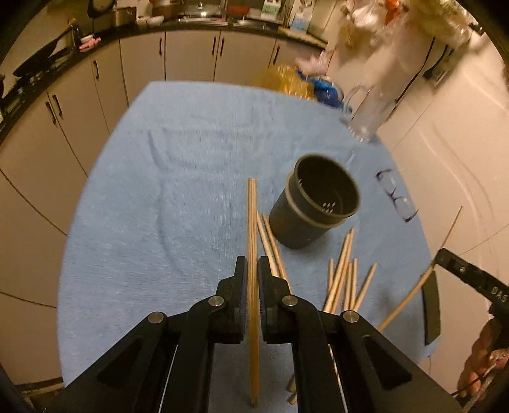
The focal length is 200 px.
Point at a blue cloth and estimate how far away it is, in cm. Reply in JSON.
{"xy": [178, 197], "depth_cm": 25.5}
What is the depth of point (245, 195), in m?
0.281
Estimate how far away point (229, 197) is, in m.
0.273
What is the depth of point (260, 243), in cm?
25.1
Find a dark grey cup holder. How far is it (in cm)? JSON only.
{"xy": [313, 203], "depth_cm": 17.3}
